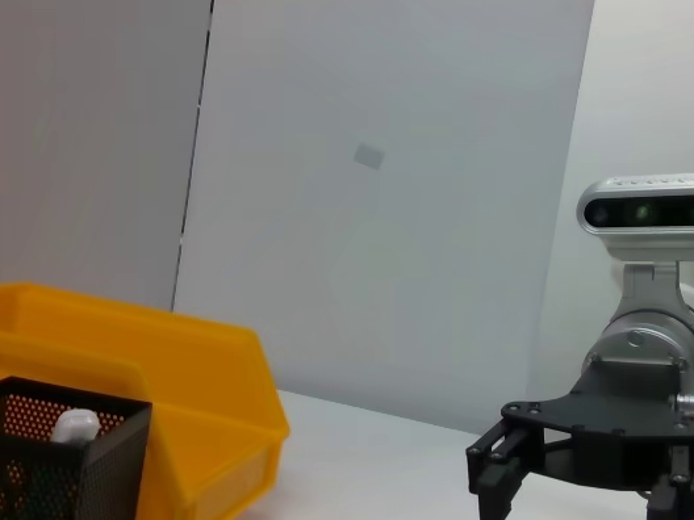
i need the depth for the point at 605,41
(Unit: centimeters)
The estimated depth of the point at 605,41 from the camera is 207.7cm.
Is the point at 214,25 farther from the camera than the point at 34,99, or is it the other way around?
Comparing how far the point at 214,25 and the point at 34,99 are from the camera, the farther is the point at 214,25.
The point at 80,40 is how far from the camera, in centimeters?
From the viewpoint of this photo, the point at 80,40 is 67.9cm away.
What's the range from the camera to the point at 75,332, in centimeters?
The point at 75,332 sits 56.0cm from the camera.
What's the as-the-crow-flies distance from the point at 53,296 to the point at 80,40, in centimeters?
The actual distance between the point at 53,296 and the point at 80,40 is close to 23.7cm.
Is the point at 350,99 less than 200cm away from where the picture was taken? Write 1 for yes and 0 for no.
1
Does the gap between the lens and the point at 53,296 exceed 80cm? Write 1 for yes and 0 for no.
0
